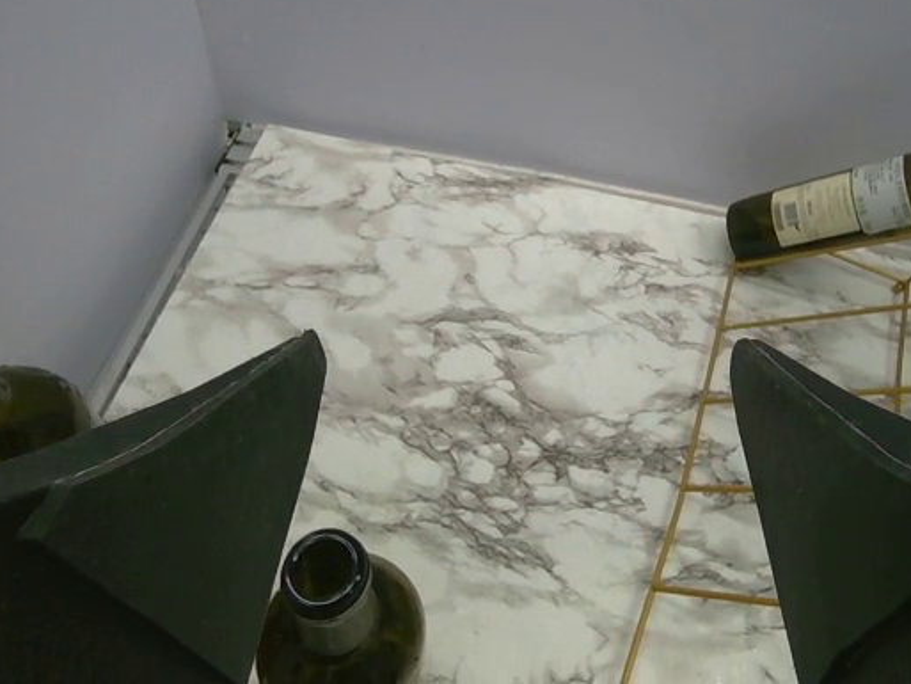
How far is the wine bottle at (32, 409) from where the fingertips are, in cm? No need to be exact.
30

